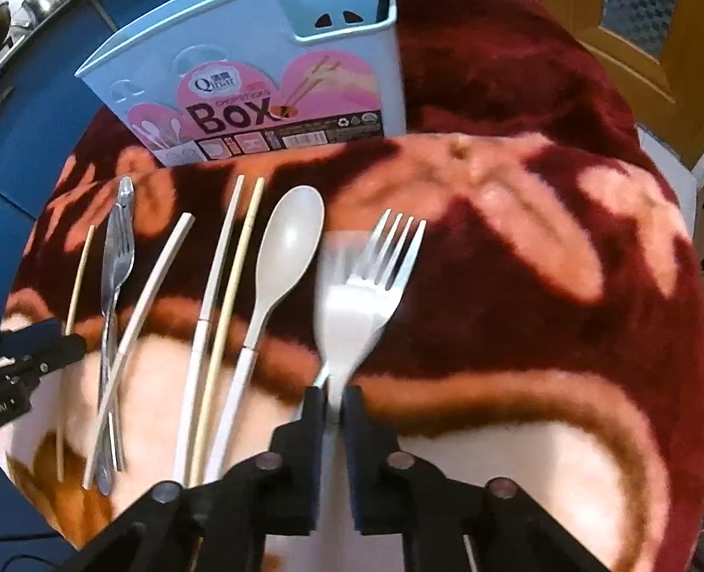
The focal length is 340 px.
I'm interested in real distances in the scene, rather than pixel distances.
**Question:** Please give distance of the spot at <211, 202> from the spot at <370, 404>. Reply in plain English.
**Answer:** Straight-line distance, the spot at <211, 202> to the spot at <370, 404>: 14.4 centimeters.

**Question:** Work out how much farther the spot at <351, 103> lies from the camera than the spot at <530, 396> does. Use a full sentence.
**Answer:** The spot at <351, 103> is farther from the camera than the spot at <530, 396> by 4.8 centimeters.

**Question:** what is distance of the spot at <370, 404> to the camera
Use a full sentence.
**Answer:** The spot at <370, 404> lies at roughly 12.6 centimeters from the camera.

